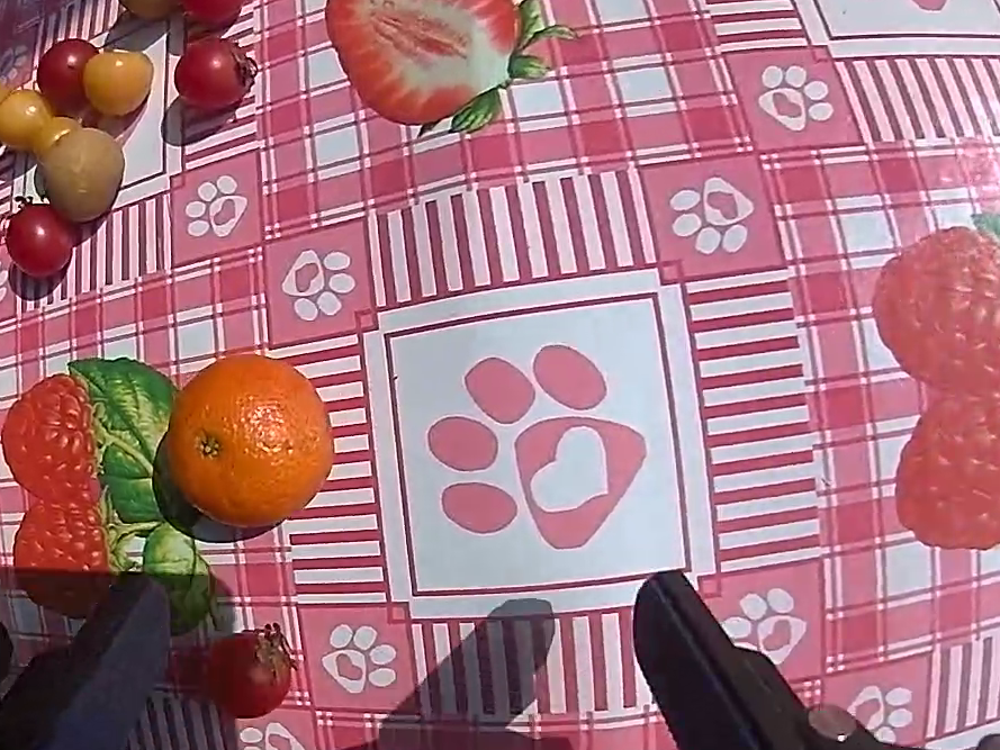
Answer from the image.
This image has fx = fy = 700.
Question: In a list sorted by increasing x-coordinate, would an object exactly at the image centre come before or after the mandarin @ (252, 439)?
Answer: after

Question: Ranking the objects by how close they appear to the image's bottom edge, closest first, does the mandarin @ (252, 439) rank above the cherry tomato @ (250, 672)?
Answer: no

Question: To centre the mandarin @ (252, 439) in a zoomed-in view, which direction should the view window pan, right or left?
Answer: left

